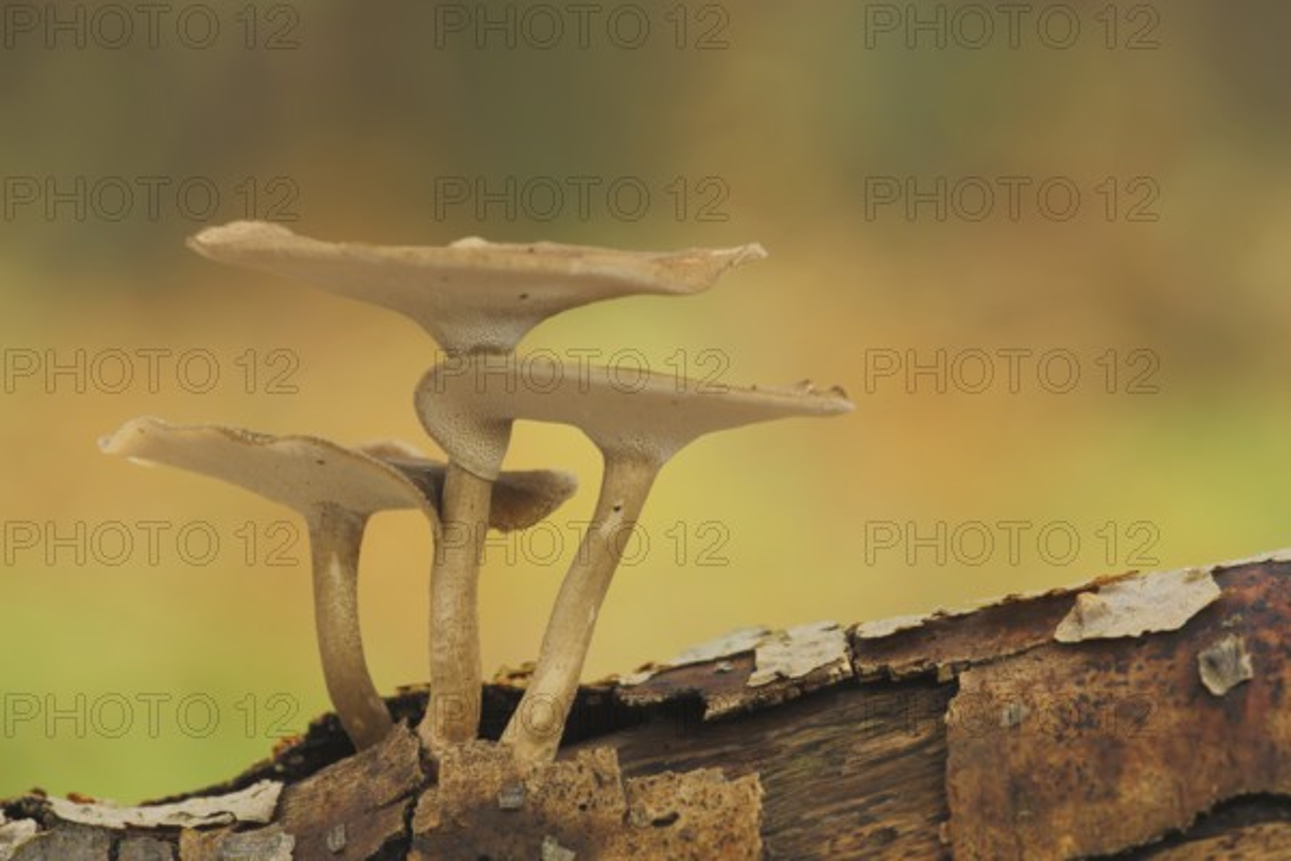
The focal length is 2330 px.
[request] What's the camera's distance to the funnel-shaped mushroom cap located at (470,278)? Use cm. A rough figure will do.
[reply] The funnel-shaped mushroom cap located at (470,278) sits about 17 cm away.
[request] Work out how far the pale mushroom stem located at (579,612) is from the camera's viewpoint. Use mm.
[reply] About 191 mm.
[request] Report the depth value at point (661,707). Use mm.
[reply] 195 mm from the camera.
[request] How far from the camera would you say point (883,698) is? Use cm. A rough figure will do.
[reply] Its depth is about 19 cm.
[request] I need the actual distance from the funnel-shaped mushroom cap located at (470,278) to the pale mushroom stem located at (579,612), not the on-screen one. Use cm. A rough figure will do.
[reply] They're about 3 cm apart.
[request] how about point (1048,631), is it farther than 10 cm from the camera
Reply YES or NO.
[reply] YES
